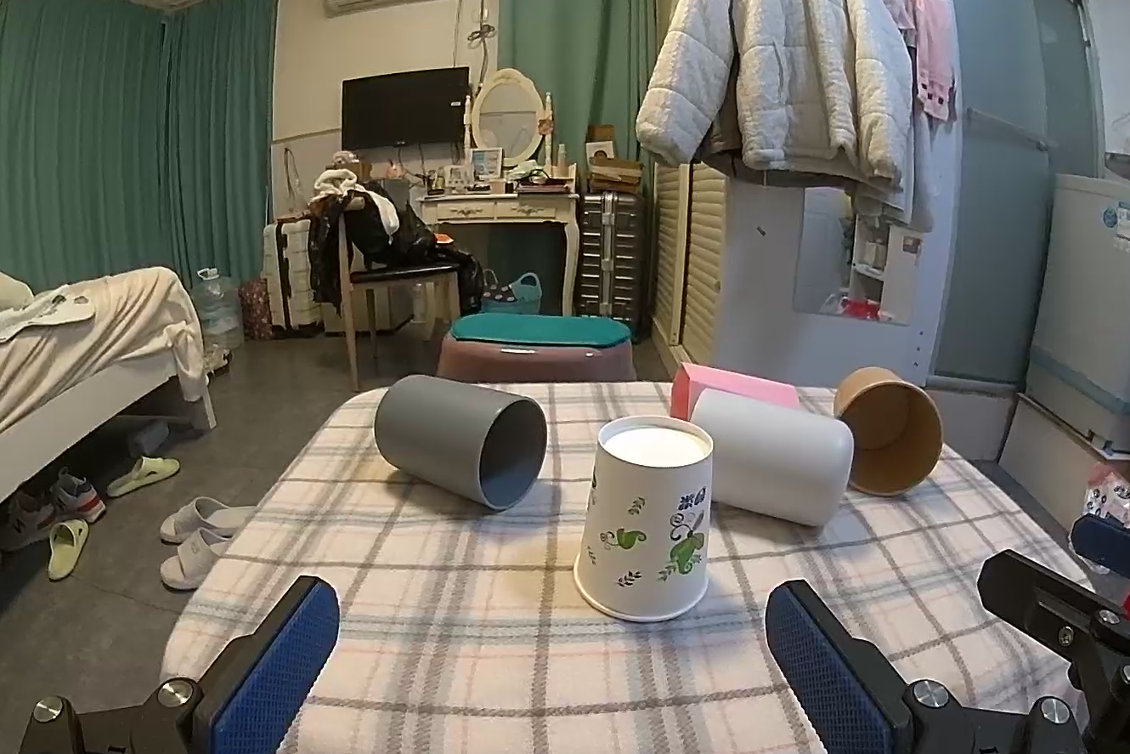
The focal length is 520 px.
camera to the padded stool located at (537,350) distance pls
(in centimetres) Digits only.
81.6

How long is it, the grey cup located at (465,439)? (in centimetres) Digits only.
11.8

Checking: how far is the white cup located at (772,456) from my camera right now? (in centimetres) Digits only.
28.7

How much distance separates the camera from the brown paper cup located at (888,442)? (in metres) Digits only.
0.382

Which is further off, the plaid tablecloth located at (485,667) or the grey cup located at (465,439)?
grey cup

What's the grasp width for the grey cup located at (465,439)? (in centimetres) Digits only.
6.8

